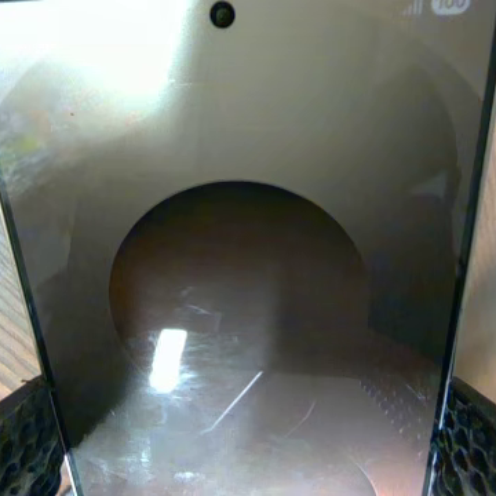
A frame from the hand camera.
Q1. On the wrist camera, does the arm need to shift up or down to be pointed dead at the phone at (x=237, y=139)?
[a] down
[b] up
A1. b

